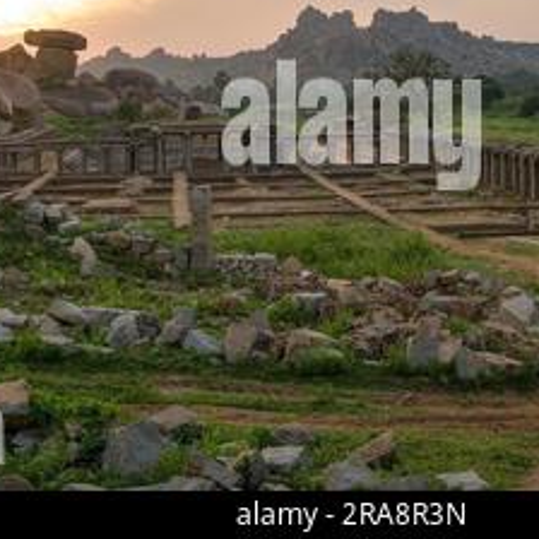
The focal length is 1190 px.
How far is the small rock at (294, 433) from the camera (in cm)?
939.8
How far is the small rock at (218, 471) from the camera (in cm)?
797.7
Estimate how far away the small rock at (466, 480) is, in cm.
827.0
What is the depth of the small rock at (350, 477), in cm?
816.4
